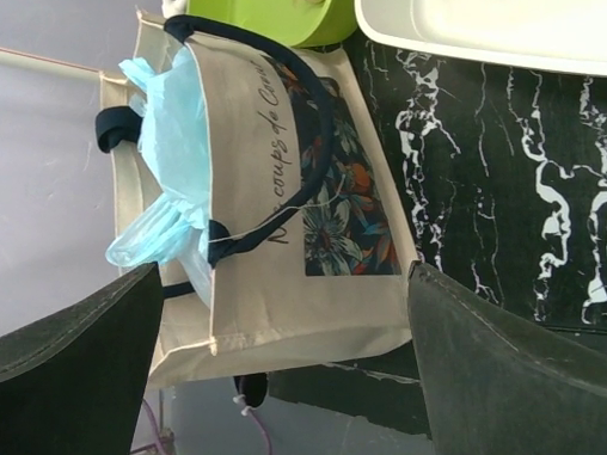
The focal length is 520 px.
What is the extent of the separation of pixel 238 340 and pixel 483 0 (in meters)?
0.384

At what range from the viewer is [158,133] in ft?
1.318

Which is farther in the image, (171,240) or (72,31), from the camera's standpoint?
(72,31)

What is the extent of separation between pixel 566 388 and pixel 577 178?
0.405 meters

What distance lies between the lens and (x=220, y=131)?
1.272ft

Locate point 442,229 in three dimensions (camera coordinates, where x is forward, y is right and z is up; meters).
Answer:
(0.518, 0.138, -0.002)

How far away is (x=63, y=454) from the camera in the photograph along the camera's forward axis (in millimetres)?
86

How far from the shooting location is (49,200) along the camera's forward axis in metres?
0.901

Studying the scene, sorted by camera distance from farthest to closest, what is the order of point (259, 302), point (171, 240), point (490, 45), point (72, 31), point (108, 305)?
point (72, 31) > point (490, 45) > point (171, 240) > point (259, 302) > point (108, 305)

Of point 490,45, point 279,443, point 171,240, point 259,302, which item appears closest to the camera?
point 259,302

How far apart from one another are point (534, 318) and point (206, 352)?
27.6cm

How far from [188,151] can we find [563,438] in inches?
14.86

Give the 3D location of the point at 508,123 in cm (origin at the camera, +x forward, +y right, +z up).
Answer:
(46.8, 18.5, 9.4)

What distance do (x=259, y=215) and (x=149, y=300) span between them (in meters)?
0.270

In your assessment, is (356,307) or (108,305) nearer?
(108,305)

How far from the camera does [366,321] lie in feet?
1.498

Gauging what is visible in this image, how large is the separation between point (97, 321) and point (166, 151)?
1.053 ft

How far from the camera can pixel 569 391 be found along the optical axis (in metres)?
0.066

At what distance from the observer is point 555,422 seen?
69 mm

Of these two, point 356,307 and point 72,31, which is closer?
point 356,307

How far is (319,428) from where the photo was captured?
2.122 feet

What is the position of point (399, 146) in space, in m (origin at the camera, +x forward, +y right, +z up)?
(0.563, 0.104, 0.089)

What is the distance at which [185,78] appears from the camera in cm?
41.8
